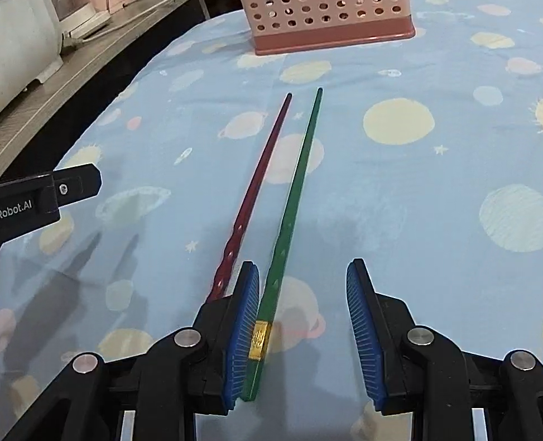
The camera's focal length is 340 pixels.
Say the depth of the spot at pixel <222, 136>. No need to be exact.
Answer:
About 28cm.
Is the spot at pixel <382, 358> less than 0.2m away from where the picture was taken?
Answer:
yep
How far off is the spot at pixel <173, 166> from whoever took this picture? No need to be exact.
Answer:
Its depth is about 27cm.
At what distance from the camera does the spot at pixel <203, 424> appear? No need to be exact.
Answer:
Approximately 14cm.
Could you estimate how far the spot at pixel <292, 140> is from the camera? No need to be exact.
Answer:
Approximately 25cm.
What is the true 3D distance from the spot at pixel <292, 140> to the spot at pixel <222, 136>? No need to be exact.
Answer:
I get 6cm.
